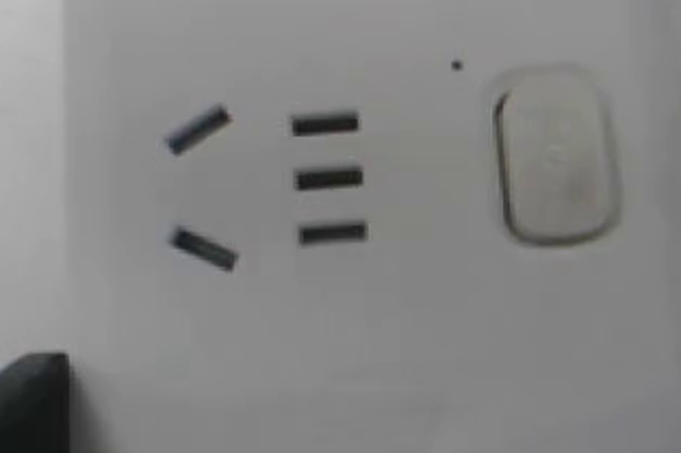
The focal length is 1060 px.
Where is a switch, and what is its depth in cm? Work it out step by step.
Position in the image: (551, 120)
Opposite edges: (547, 72), (567, 244)
Apparent size = sqrt((567 - 547)**2 + (244 - 72)**2) = 173 px
Real size ~ 1.8 cm
Depth = focal length * real size / apparent size = 1060 * 1.8 / 173 = 11.0 cm
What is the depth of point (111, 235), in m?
0.110
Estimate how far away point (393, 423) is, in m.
0.106
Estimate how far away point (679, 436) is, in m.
0.107
